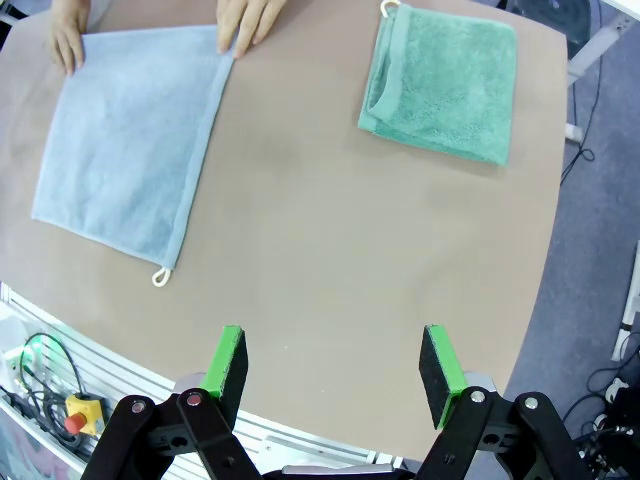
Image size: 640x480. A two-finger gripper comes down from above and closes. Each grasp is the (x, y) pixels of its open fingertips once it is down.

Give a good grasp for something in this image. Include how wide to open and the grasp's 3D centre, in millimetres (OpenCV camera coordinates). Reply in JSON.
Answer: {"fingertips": [[366, 91], [423, 108]], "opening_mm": 67, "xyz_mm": [80, -162, 368]}

